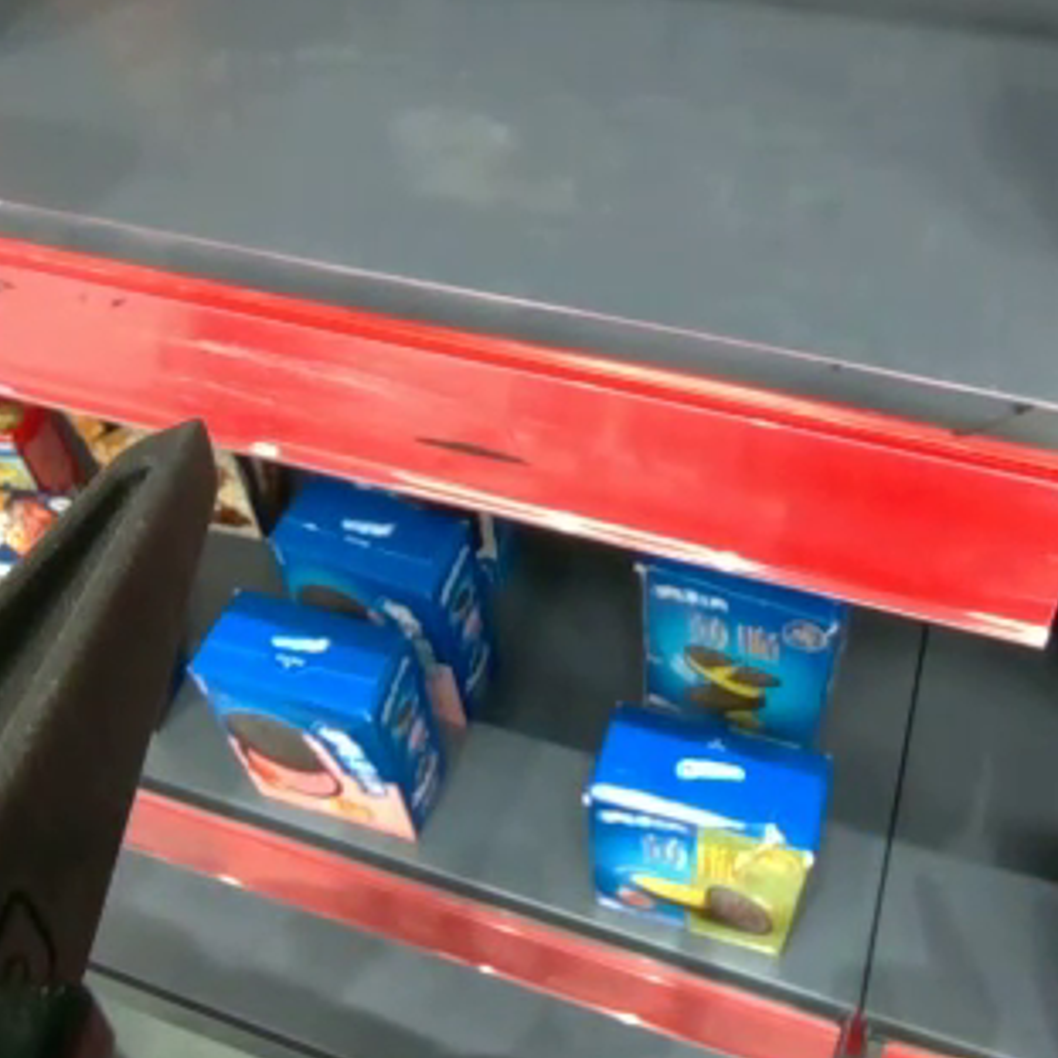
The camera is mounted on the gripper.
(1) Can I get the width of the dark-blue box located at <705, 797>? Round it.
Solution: It's about 10 cm across.
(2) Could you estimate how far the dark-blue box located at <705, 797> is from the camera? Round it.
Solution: About 49 cm.
